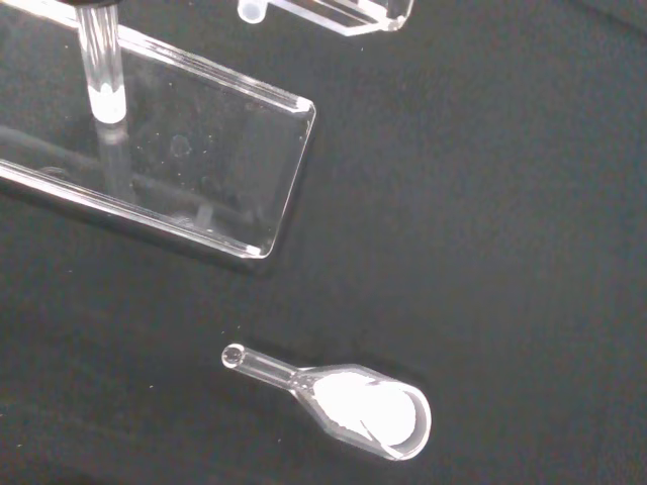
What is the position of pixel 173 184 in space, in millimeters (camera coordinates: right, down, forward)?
(-79, -31, 318)

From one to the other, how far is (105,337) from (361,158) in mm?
166

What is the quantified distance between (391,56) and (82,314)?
0.230 m

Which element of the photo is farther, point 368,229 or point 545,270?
point 545,270

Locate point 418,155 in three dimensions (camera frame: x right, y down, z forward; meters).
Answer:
(0.054, -0.052, 0.363)

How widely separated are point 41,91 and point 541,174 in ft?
0.937

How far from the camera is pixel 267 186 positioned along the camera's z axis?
0.331 metres

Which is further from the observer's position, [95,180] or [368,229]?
[368,229]

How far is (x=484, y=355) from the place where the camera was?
33.8cm

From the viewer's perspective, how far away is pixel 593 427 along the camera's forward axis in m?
0.343

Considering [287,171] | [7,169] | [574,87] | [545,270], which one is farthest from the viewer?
[574,87]

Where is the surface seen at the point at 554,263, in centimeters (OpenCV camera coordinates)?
(13.5, 1.2, 36.7)

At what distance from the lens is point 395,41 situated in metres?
0.381

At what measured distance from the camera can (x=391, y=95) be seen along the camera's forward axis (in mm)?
370

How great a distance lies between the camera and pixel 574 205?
0.382 meters

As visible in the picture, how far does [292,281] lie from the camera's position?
0.321 m

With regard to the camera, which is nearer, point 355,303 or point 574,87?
point 355,303

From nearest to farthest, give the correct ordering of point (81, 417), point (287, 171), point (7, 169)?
point (81, 417)
point (7, 169)
point (287, 171)

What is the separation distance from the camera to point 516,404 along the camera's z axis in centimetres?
33.5

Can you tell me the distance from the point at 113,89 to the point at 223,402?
156mm

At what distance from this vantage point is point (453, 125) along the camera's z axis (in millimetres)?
375

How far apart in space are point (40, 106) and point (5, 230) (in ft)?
0.217

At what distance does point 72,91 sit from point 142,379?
0.494ft
